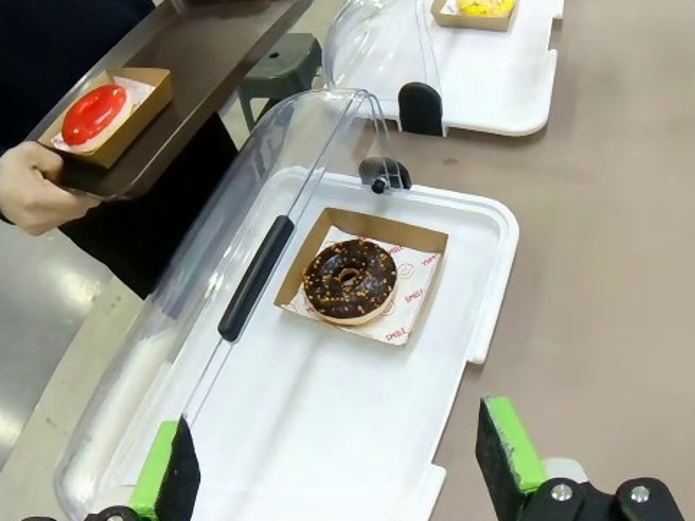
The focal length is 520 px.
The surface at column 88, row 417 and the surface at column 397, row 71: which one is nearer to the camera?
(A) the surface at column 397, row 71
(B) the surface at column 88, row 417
(B)

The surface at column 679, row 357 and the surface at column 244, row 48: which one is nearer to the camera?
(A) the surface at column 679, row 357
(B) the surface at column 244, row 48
(A)

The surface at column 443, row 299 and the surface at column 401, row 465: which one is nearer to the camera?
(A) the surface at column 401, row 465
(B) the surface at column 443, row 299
(A)

